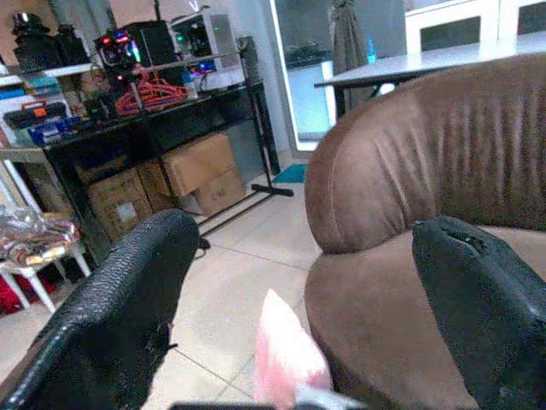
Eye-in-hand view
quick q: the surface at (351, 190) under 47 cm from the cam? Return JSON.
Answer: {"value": false}
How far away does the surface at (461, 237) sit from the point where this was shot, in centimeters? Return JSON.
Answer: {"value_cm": 8.1}
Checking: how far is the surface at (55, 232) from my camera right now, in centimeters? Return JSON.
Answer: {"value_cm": 151.7}
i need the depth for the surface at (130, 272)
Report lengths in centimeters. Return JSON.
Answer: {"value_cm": 6.6}
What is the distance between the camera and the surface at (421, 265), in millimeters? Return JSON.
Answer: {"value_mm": 98}
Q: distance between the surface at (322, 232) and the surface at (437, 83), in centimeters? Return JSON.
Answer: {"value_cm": 47.4}
